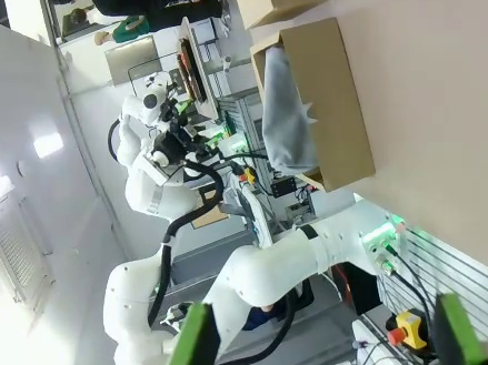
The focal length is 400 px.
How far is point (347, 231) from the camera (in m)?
0.884
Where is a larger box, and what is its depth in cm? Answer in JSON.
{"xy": [314, 46], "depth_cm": 51.8}
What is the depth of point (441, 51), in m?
0.358
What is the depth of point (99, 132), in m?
5.245
